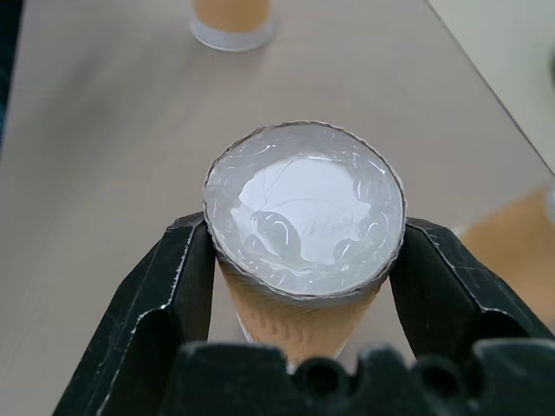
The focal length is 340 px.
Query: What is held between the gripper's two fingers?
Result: An upside-down paper cup
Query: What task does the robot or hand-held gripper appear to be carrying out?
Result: Picking up or moving cups
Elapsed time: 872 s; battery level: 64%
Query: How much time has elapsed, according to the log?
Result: The elapsed time is 872 s.
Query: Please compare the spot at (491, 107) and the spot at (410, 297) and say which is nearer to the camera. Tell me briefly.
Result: The nearer one is the spot at (410, 297).
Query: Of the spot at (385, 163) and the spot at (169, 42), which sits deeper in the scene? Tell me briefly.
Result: the spot at (169, 42)
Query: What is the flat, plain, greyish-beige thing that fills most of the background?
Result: A tabletop or similar surface
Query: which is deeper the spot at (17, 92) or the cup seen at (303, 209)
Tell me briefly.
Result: The spot at (17, 92), it's more distant.
